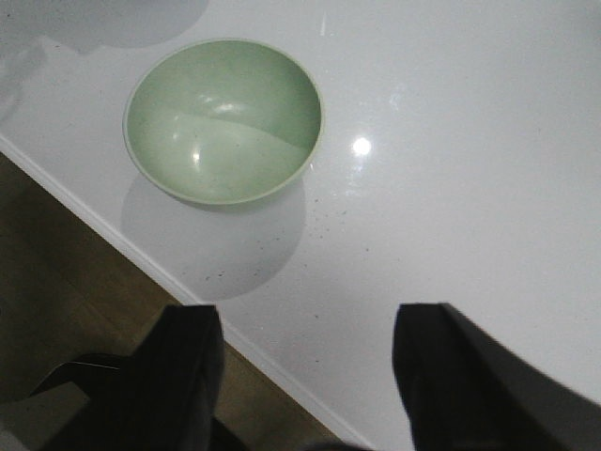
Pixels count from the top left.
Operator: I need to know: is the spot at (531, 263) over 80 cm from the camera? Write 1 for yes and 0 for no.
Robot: 0
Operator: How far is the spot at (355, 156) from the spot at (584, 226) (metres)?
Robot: Approx. 0.182 m
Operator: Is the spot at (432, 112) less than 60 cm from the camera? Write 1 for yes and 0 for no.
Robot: 1
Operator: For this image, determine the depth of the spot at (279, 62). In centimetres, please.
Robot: Approx. 33.5 cm
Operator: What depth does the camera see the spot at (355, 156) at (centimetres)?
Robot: Approx. 37.6 cm
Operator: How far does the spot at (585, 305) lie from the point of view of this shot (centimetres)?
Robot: Approx. 33.0 cm
